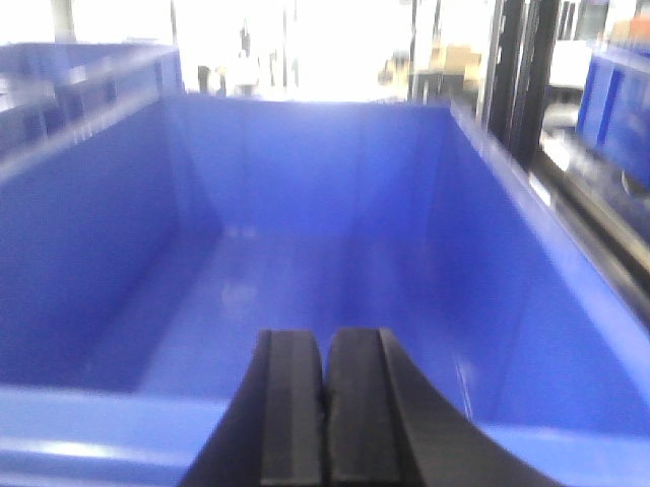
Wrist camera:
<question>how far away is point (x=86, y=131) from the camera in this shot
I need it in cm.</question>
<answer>41 cm</answer>
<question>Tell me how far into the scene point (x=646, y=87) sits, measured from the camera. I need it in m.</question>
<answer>0.76 m</answer>
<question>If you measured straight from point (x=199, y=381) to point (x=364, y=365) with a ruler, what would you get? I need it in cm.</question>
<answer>32 cm</answer>
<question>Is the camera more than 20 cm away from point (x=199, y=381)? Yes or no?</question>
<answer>yes</answer>
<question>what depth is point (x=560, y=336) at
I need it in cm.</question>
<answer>23 cm</answer>
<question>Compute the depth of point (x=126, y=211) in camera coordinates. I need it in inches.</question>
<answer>19 in</answer>
